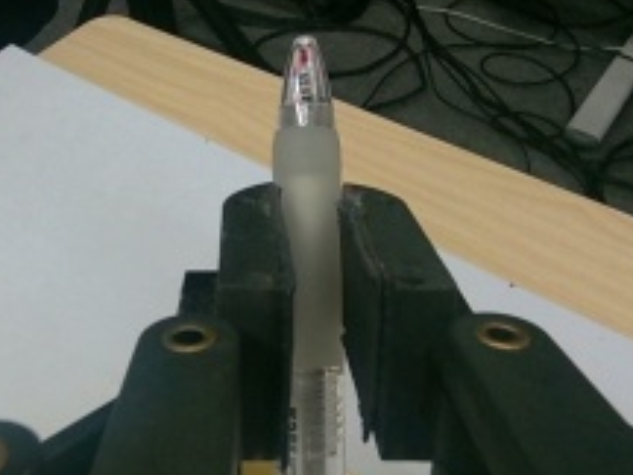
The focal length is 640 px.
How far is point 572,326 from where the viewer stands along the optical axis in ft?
1.030

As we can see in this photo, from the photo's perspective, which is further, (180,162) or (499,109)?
(499,109)

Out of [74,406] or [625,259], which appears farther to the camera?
[625,259]

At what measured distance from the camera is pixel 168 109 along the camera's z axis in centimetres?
43.5

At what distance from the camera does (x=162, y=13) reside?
143.1cm

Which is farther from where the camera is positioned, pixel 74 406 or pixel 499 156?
pixel 499 156

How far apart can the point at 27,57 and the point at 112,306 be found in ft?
0.807

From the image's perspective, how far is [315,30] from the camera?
1591 millimetres

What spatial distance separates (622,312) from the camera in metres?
0.327

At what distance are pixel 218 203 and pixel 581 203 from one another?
0.205 meters

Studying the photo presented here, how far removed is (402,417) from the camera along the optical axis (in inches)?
3.08

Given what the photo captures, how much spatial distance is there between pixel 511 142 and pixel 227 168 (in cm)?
107.9

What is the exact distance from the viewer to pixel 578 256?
0.349m

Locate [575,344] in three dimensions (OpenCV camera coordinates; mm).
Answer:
(118, 49, 308)

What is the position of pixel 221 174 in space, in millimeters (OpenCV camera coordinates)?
(-58, -38, 378)

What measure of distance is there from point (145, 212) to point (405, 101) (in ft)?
3.760

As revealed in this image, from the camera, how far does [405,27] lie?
5.260 ft
